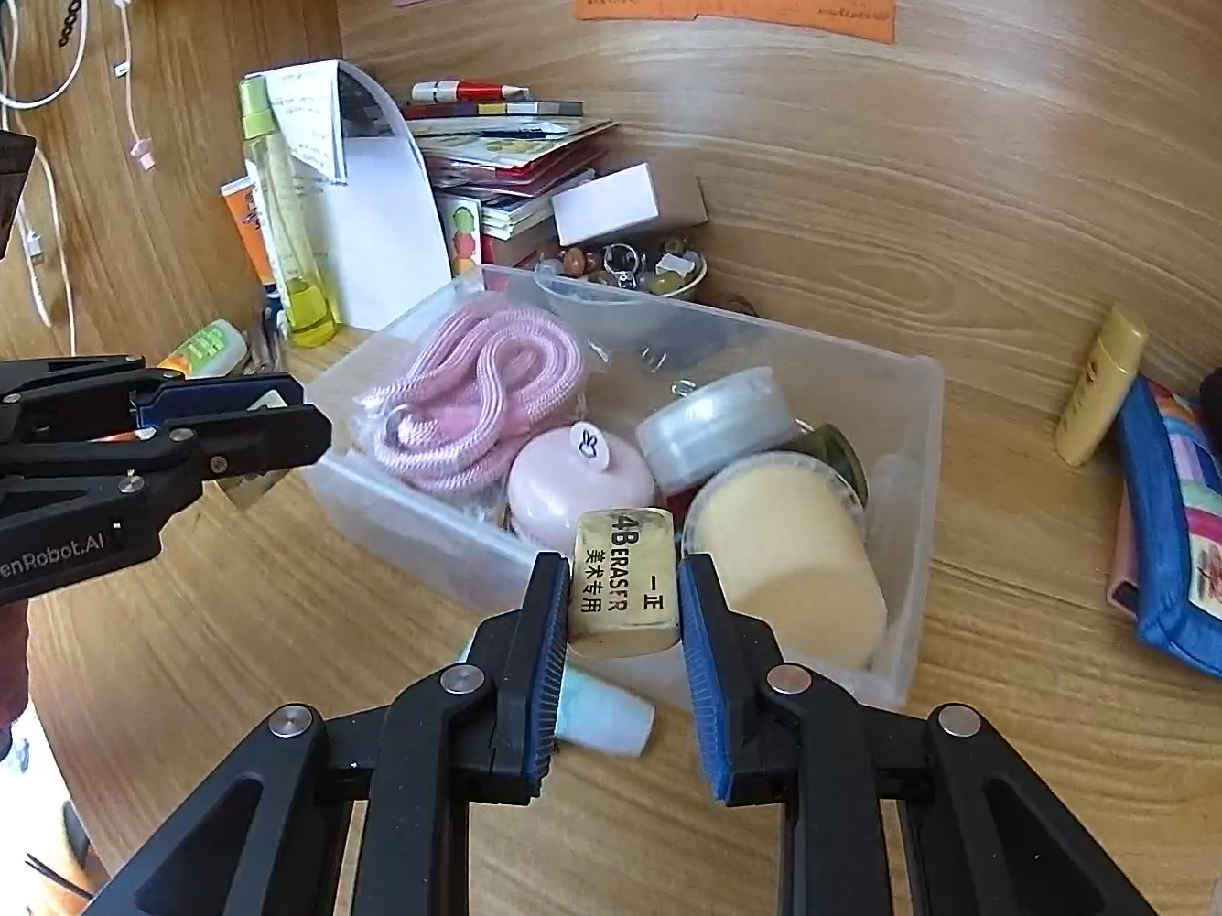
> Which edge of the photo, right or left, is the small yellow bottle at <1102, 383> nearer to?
right
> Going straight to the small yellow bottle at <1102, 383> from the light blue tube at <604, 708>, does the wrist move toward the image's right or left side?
right
